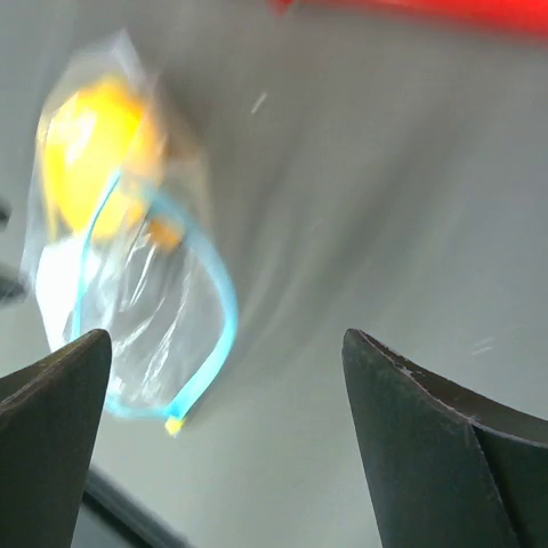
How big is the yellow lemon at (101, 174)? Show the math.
Physical size ≈ 8.3 cm
Edges: (101, 80), (101, 236)
Apparent size = 236 − 80 = 156 px
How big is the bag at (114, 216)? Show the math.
Physical size ≈ 25.5 cm
Edges: (79, 54), (159, 417)
Apparent size = √((159 − 79)² + (417 − 54)²) = 372 px
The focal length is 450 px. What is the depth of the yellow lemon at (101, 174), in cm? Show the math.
Distance = focal length × physical size / apparent size = 450 × 8.3 / 156 = 23.9 cm
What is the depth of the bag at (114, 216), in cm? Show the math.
Distance = focal length × physical size / apparent size = 450 × 25.5 / 372 = 30.8 cm
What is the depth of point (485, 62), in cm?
21.0
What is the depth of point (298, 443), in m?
0.282
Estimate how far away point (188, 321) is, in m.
0.297
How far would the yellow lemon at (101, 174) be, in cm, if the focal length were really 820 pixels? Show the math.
Distance = focal length × physical size / apparent size = 820 × 8.3 / 156 = 43.6 cm
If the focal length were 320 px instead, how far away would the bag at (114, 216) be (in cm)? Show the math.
Distance = focal length × physical size / apparent size = 320 × 25.5 / 372 = 21.9 cm
